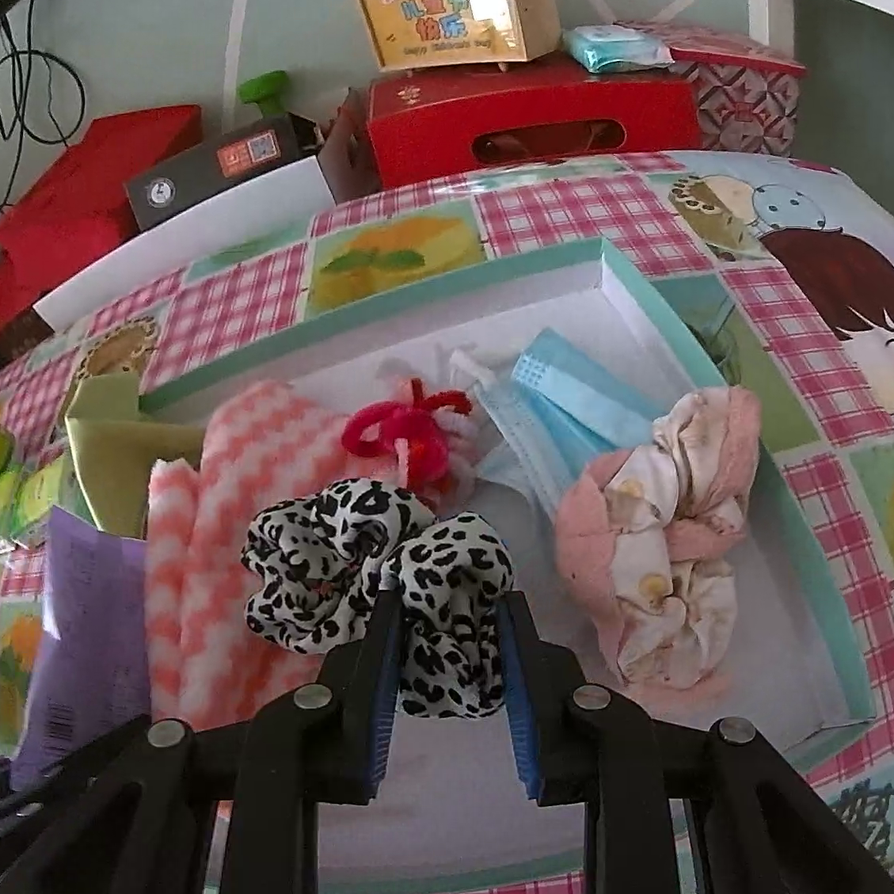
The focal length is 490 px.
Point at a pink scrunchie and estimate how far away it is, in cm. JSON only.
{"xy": [663, 545], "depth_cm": 11.9}
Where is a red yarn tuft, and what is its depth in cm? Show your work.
Location: (402, 426)
Edges: (351, 416), (453, 447)
Span in pixels = √((453 − 351)² + (447 − 416)²) = 107 px
Real span ≈ 3.9 cm
Distance = focal length × real span ÷ span in pixels = 490 × 3.9 ÷ 107 = 17.9 cm
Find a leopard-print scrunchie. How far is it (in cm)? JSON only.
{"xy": [378, 568], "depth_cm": 12.4}
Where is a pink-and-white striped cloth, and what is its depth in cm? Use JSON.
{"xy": [220, 521], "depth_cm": 15.6}
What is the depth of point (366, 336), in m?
0.23
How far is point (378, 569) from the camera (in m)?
0.12
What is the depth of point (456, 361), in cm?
19.6
